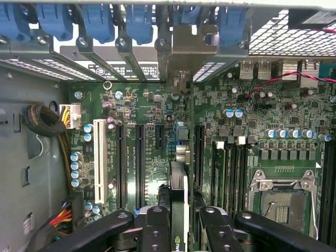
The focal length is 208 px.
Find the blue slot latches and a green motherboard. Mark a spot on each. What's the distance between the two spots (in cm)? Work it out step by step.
Blue slot latches: at (139, 21), depth ≈ 9.1 cm
Green motherboard: at (152, 105), depth ≈ 21.6 cm
Offset in the image plane ≈ 2.3 cm
Depth offset = 21.6 − 9.1 = 12.5 cm
Total distance = √(offset in the image plane² + depth offset²) = √(2.3² + 12.5²) = 12.7 cm
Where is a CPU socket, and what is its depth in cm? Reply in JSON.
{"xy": [281, 197], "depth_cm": 22.4}
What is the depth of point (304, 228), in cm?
22.8
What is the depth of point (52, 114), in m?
0.177
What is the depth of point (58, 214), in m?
0.186
